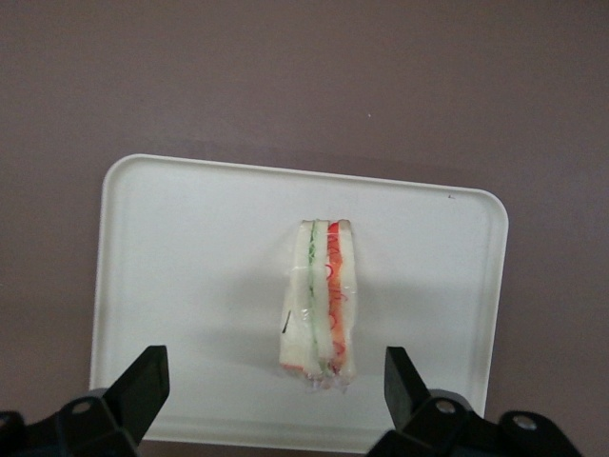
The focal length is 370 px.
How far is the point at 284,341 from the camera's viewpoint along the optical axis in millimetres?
301

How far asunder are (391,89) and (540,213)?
190mm

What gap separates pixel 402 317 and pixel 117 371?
10.95 inches

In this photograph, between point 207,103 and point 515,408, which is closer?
point 207,103

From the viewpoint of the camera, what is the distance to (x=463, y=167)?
355mm

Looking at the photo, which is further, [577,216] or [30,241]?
[577,216]

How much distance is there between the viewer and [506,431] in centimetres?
9.3

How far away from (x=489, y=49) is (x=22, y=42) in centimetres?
43.1

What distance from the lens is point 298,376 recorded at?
14.08 inches

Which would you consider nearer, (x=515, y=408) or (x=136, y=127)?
(x=136, y=127)

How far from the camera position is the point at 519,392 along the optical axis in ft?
1.21

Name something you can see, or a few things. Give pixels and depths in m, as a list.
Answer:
- sandwich [322, 295]: 0.296 m
- cream tray [189, 248]: 0.346 m

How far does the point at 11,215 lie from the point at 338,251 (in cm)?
30.2

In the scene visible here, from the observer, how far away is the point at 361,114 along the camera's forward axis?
34.8 centimetres

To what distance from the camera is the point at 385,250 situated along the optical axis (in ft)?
1.16

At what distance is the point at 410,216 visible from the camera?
1.161ft

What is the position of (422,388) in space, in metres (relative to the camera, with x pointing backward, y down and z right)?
(-0.115, 0.049, 0.036)

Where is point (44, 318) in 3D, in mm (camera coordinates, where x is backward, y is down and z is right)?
(-345, 80, -247)
